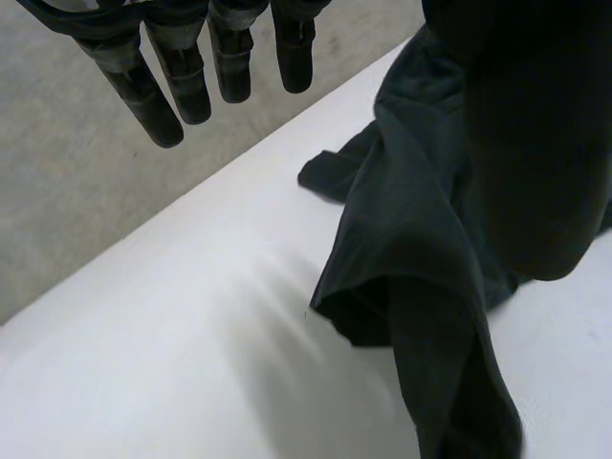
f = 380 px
camera range to the surface at (51, 331): 46.9 cm
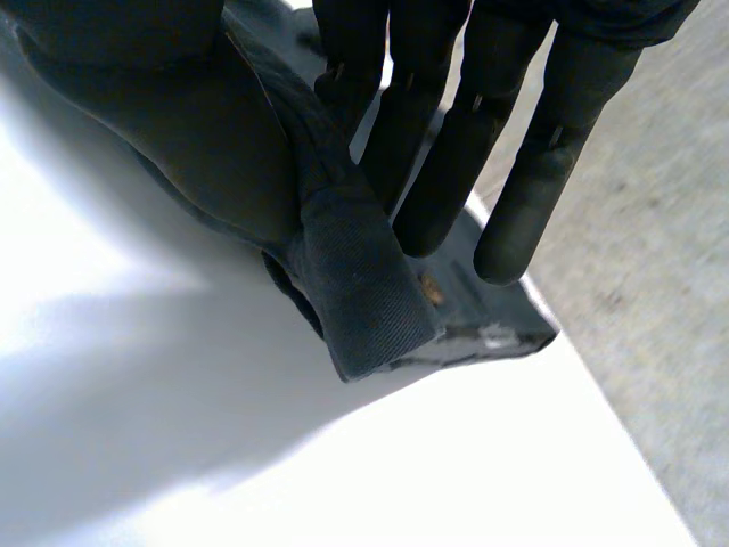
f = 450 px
camera range to the surface at (699, 398): 48.7 cm
